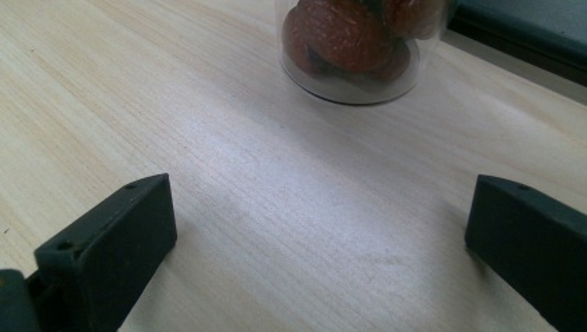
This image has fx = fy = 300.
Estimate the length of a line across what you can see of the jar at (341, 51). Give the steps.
Actual size ≈ 5.6 cm
Edge pixels: (281, 51), (431, 51)
Size in the image = 431 - 281 = 150 px
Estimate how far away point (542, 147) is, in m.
0.112
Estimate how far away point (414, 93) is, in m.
0.123
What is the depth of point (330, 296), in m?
0.089
